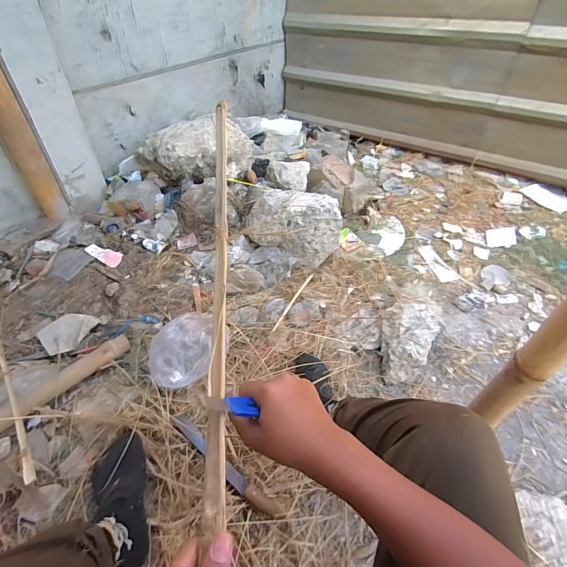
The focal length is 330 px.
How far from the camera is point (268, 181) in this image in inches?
55.85

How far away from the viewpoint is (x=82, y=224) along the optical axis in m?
1.304

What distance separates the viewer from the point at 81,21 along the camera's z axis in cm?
111.0

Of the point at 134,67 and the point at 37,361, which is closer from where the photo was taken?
the point at 37,361

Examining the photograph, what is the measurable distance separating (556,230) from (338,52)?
4.444ft

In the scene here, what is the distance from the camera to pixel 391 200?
1.494m

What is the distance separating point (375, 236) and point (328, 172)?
335 millimetres

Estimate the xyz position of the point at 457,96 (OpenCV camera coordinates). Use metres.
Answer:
(0.819, -0.880, 1.551)

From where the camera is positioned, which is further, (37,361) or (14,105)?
(14,105)

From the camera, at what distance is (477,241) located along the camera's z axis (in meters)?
1.342

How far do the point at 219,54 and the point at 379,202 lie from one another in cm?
107.0

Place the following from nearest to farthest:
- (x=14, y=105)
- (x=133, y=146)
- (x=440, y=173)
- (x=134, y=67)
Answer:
(x=14, y=105)
(x=134, y=67)
(x=133, y=146)
(x=440, y=173)

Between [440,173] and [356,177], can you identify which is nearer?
[356,177]

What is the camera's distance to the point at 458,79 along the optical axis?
1.507 meters

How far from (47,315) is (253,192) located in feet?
2.838

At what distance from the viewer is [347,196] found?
53.17 inches

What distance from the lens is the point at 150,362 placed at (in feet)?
2.748

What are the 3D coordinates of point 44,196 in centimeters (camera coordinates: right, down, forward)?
(-90.9, -33.2, 122.8)

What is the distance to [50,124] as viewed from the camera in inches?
44.36

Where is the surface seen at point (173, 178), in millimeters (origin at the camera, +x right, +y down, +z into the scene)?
(-452, -432, 1335)

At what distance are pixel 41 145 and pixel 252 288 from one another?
2.956 feet

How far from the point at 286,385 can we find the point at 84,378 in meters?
0.725

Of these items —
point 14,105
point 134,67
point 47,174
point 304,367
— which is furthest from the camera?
point 134,67
